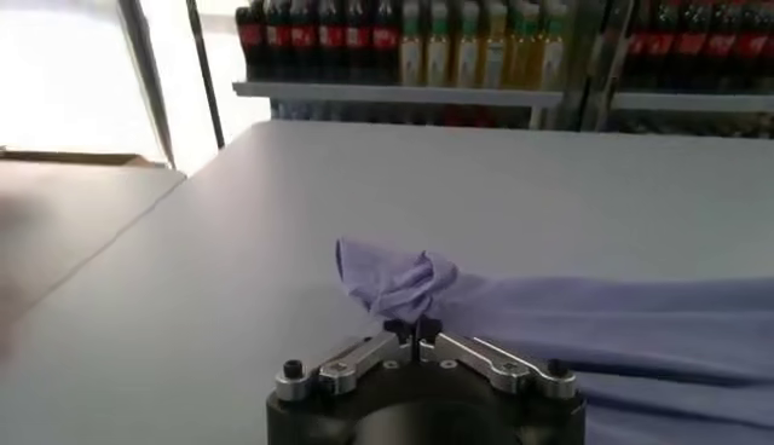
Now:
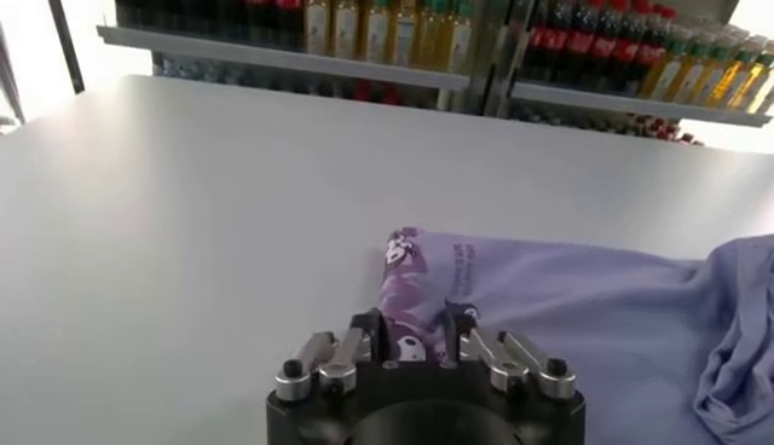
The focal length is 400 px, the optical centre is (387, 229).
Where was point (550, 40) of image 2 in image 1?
[654, 45]
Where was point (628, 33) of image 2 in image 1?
[752, 25]
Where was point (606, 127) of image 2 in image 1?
[731, 131]
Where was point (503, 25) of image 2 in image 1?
[598, 36]
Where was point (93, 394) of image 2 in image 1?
[260, 359]
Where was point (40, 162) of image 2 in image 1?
[208, 193]
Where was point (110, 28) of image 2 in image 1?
[241, 83]
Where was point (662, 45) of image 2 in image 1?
out of view
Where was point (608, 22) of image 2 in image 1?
[725, 16]
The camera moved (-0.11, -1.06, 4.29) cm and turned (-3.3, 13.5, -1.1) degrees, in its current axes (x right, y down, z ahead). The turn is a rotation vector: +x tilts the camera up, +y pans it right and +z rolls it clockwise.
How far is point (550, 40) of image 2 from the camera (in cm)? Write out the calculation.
Same point in image 1: (654, 45)
Lens distortion: small
Corrected for the turn = (654, 45) rotated by (3.3, -13.5, 1.1) degrees = (542, 44)
Parallax in x = 542 - 550 = -8 px, too small to triangulate
Estimated depth ≈ 103.2 cm
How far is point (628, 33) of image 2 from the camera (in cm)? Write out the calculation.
Same point in image 1: (752, 25)
Lens distortion: small
Corrected for the turn = (752, 25) rotated by (3.3, -13.5, 1.1) degrees = (618, 36)
Parallax in x = 618 - 628 = -10 px
Pixels from centre = 618 - 387 = 231 px
Depth = (focal length · move right - pixels from centre · move ahead) / parallax = (400 · (-0.11) - 231 · 4.29) / (-10) = (-44 - 990.99) / (-10) = -1034.99 / (-10) = 103.5 cm
